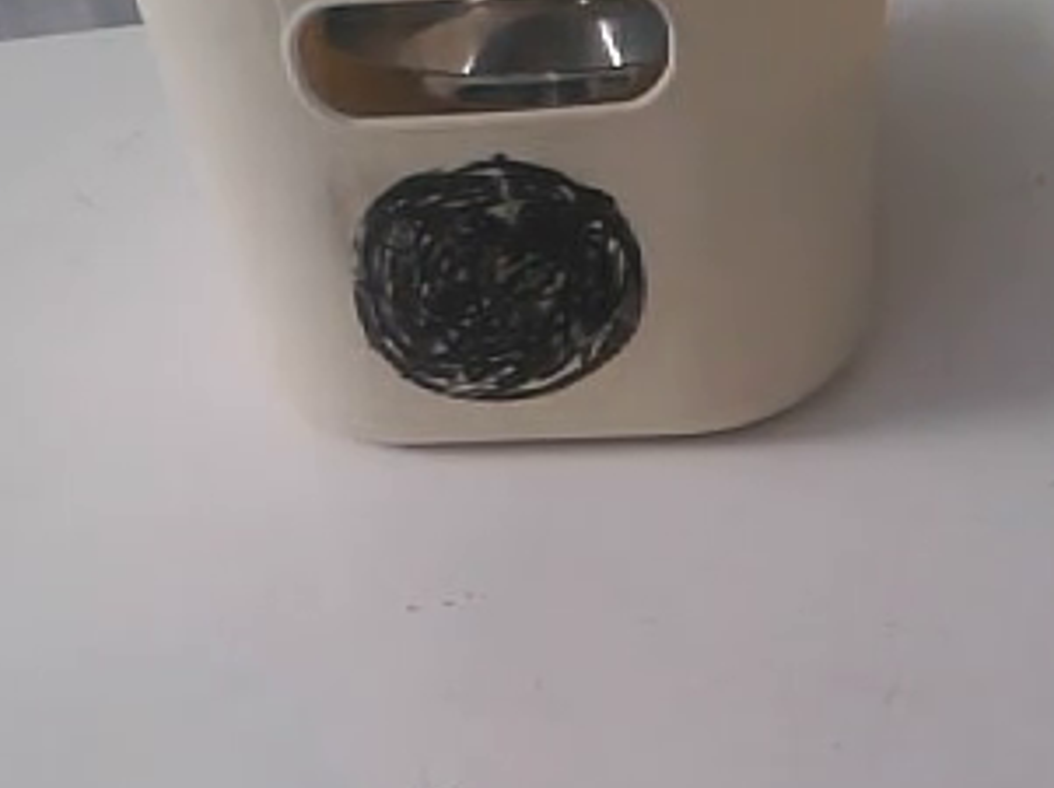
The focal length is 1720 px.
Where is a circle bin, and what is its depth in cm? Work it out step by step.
Position in the image: (527, 117)
Edge pixels: (190, 136), (873, 136)
Apparent size = 873 - 190 = 683 px
True size ≈ 15.4 cm
Depth = focal length × true size / apparent size = 1720 × 15.4 / 683 = 38.8 cm
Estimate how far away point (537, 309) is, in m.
0.395
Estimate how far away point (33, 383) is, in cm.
48.5
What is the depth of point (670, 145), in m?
0.363
